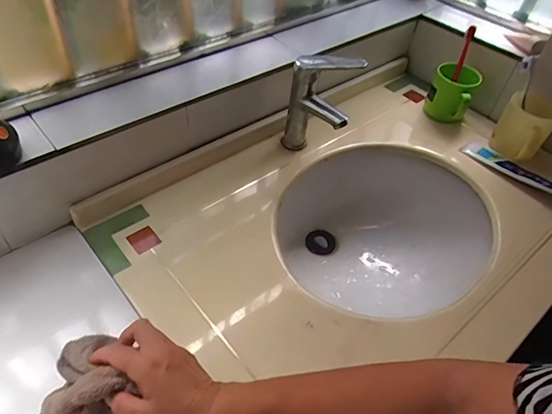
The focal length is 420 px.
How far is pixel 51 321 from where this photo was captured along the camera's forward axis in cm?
95.5

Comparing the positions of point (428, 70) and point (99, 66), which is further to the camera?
point (428, 70)

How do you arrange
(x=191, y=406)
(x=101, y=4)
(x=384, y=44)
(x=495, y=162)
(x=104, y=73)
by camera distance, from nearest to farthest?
1. (x=191, y=406)
2. (x=101, y=4)
3. (x=104, y=73)
4. (x=495, y=162)
5. (x=384, y=44)

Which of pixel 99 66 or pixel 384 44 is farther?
pixel 384 44

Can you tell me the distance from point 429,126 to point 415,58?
18.9cm

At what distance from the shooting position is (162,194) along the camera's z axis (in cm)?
95.3

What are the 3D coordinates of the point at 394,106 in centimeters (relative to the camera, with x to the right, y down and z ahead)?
(28.0, -23.9, 101.9)

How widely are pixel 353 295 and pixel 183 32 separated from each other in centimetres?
55.2

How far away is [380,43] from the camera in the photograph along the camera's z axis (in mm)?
951

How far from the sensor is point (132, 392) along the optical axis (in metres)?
0.395

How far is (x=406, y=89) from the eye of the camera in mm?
970

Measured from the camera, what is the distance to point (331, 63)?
65.7 centimetres

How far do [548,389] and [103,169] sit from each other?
0.637 meters

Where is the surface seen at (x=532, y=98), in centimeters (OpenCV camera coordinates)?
(43.9, -18.6, 74.5)

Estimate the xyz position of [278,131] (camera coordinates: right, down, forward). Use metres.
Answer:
(0.004, -0.140, 0.787)

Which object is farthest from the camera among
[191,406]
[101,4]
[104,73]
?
[104,73]

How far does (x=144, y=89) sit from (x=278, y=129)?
0.247 meters

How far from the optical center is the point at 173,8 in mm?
650

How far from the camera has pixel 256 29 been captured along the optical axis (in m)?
0.776

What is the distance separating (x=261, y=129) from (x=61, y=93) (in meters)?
0.335

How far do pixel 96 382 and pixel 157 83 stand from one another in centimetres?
48.4

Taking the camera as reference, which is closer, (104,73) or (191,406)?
(191,406)

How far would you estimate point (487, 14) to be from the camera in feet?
3.047
